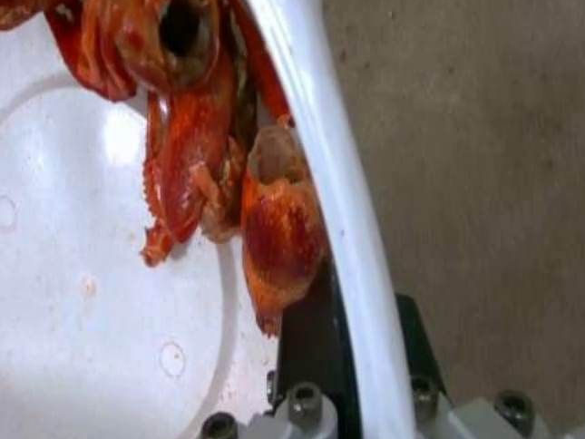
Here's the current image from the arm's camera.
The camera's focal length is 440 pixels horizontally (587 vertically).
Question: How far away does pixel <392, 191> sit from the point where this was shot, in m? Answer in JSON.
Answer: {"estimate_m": 0.786}

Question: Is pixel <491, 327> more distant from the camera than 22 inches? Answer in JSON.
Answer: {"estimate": true}

